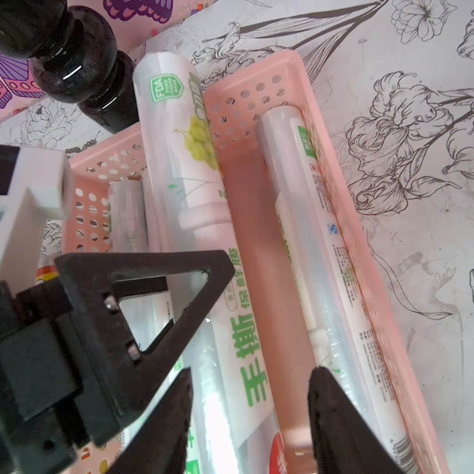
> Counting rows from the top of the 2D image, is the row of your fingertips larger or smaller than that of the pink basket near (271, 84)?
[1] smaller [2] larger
2
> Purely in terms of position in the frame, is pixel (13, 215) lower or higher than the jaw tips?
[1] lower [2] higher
2
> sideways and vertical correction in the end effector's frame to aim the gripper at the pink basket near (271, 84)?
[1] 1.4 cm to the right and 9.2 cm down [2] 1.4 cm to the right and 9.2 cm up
2
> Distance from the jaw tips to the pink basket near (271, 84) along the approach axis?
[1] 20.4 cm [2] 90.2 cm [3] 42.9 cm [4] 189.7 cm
1
